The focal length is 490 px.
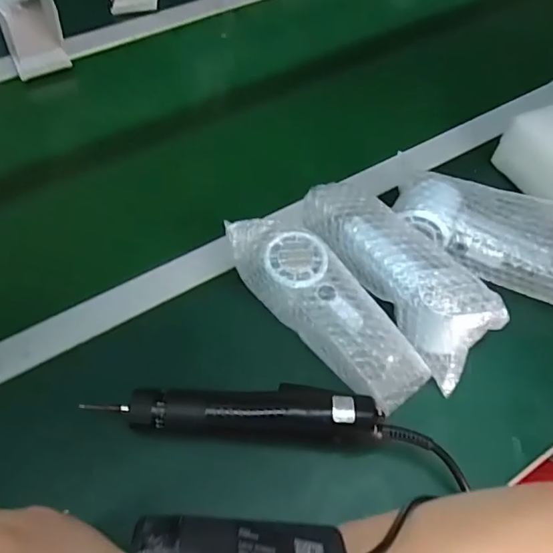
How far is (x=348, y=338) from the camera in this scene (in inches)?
14.84

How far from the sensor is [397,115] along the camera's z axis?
0.927 m

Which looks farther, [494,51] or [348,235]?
[494,51]

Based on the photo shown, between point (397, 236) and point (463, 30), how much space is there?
2.232 ft

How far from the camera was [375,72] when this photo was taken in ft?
3.009

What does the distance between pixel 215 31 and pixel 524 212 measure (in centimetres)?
60.8

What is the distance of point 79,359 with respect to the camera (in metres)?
0.461

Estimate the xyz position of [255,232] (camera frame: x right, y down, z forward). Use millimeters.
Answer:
(-19, -39, 443)

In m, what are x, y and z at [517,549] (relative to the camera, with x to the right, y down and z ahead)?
(0.091, 0.104, 0.187)

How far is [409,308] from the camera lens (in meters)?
0.415

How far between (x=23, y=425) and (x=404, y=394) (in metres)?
0.338

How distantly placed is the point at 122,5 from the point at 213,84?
0.607 ft

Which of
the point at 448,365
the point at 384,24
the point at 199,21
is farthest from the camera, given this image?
the point at 384,24

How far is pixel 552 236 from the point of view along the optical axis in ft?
1.512

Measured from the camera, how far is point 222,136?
0.947 m

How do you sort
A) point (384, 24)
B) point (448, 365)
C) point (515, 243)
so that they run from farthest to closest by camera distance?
point (384, 24) → point (515, 243) → point (448, 365)

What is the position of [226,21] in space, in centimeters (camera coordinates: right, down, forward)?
(-8.6, -43.4, 83.9)

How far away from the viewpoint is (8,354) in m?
0.443

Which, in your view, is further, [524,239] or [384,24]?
[384,24]

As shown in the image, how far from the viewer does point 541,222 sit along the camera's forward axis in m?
0.472

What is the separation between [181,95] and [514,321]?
0.660 m

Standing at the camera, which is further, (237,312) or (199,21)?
(199,21)

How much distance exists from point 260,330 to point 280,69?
1.987 feet
